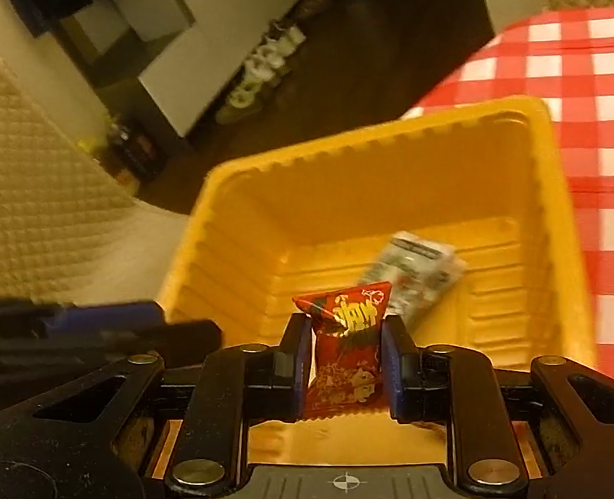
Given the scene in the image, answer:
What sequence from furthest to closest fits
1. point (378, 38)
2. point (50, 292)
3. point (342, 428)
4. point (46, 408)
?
point (378, 38) → point (50, 292) → point (342, 428) → point (46, 408)

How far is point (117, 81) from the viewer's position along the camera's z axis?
186.8cm

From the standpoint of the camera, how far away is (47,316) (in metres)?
0.206

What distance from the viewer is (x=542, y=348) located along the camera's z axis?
0.203m

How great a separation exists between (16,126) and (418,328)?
1009mm

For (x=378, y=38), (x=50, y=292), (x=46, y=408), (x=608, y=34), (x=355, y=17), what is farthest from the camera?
(x=355, y=17)

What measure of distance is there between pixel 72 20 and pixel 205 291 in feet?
7.067

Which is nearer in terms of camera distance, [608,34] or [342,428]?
[342,428]

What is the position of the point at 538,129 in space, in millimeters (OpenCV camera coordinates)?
(116, -59, 230)

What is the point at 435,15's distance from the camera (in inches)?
78.79

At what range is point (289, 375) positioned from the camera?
0.098 metres

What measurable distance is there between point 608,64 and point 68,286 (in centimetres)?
110.8

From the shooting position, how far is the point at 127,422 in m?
0.073

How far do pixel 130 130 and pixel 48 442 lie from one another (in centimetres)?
213.9

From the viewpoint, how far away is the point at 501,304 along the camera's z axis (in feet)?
0.835

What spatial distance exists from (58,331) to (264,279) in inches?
6.11

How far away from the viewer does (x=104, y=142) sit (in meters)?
2.049

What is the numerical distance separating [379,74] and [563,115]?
1.670 metres

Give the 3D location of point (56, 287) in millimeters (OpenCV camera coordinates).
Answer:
(-570, 96, 1051)

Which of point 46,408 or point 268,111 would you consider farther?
point 268,111

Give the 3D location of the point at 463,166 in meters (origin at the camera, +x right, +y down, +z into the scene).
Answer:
(0.089, -0.047, 0.277)

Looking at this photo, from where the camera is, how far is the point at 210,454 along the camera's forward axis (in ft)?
0.210

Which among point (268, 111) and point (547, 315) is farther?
point (268, 111)
